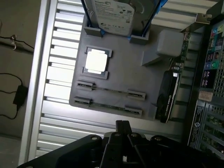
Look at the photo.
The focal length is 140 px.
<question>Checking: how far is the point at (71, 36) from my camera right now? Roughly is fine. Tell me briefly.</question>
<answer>That's 0.31 meters.</answer>
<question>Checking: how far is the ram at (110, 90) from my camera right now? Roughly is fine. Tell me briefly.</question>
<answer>That's 0.30 meters.</answer>
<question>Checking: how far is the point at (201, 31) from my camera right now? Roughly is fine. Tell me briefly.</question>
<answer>That's 0.30 meters.</answer>
